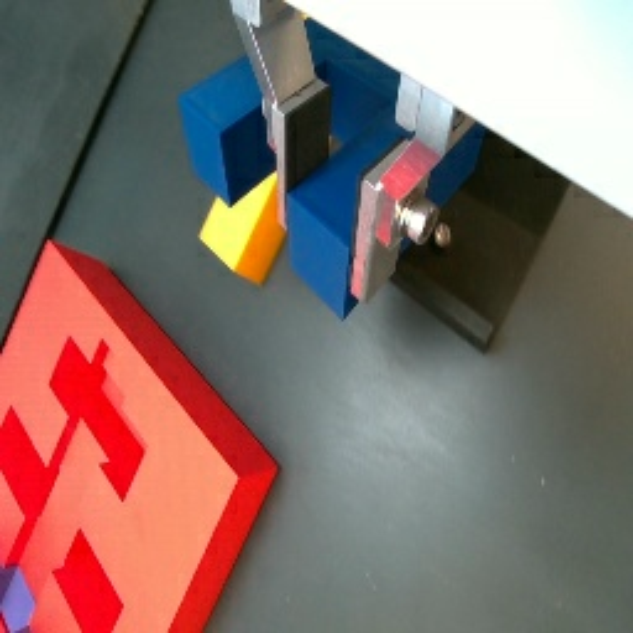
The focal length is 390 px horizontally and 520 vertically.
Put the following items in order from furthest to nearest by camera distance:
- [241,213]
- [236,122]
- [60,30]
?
[60,30]
[241,213]
[236,122]

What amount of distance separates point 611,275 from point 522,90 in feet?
0.62

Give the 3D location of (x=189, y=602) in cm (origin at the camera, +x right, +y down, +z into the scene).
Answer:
(-7.2, 12.8, 23.2)

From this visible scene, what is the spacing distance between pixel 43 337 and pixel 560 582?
365 mm

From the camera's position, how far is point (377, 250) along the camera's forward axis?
5.07 inches

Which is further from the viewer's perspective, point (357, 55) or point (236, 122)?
point (357, 55)

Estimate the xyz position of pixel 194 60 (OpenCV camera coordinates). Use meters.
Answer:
(-0.105, -0.177, 0.350)

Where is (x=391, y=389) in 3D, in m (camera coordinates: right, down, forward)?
(0.052, 0.033, 0.243)

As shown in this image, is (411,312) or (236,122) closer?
(236,122)

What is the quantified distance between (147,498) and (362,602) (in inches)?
5.55

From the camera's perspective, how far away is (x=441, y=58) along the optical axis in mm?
71

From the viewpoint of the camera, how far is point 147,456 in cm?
24.5

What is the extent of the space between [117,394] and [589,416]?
333mm

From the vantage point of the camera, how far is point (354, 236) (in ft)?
0.45

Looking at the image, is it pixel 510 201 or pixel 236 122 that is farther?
pixel 510 201

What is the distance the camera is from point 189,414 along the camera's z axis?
0.24 m

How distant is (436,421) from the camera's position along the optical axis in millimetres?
230

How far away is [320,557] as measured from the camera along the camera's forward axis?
9.73 inches

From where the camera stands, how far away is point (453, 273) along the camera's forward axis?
23.0 centimetres

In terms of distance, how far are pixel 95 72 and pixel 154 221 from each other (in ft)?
0.46

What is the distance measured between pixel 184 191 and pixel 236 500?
0.674 ft

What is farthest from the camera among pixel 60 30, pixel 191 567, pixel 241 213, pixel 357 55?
pixel 60 30

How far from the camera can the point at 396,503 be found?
0.23m
